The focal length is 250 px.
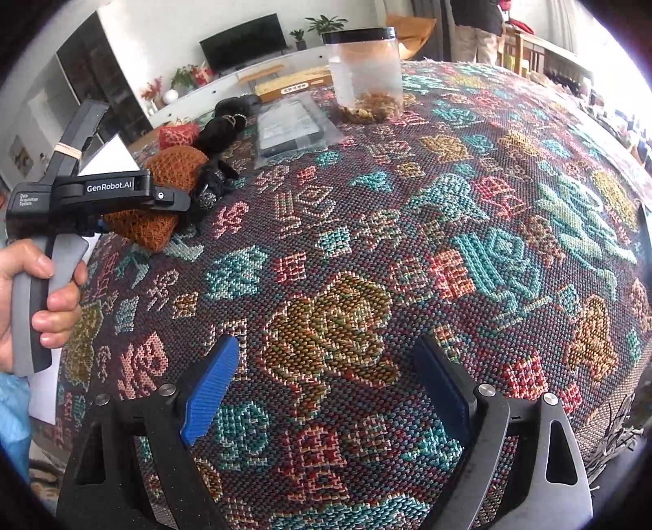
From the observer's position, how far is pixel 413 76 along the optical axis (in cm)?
36.0

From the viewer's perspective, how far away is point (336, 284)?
14.5cm

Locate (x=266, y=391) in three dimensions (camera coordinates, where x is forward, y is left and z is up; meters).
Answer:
(0.118, 0.029, -0.064)

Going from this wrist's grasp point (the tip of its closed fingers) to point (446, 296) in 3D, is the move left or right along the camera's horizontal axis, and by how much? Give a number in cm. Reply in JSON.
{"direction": "right", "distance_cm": 6.6}

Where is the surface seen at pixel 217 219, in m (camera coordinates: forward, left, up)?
(0.210, 0.095, 0.045)

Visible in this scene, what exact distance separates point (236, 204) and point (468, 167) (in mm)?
213

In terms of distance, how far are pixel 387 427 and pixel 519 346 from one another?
3.20 inches

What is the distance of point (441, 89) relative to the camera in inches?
11.86

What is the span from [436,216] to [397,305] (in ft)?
0.24

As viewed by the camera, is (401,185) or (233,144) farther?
(233,144)

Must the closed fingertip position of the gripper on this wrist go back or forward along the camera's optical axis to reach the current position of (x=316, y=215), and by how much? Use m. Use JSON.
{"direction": "forward", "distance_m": 0.052}

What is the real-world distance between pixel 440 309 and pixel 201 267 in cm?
16.9

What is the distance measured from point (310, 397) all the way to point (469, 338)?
86 millimetres

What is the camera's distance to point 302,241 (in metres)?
0.17

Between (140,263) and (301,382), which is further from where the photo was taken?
(140,263)

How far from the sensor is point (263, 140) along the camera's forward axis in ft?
0.84

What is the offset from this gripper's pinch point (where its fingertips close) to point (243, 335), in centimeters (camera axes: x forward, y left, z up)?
(1.0, 4.7, -0.2)

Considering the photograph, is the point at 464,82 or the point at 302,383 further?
the point at 464,82

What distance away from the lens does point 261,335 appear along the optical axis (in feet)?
0.45

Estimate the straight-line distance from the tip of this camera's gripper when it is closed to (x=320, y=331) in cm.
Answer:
0.5

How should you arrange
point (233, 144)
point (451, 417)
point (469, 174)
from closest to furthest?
point (451, 417), point (469, 174), point (233, 144)

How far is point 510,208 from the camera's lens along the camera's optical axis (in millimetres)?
147

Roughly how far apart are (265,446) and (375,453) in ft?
0.18

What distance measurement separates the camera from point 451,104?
263 mm

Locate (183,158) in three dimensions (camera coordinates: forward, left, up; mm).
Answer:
(199, 134, 108)

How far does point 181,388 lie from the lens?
0.07m

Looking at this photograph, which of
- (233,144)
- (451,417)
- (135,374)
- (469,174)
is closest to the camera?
(451,417)
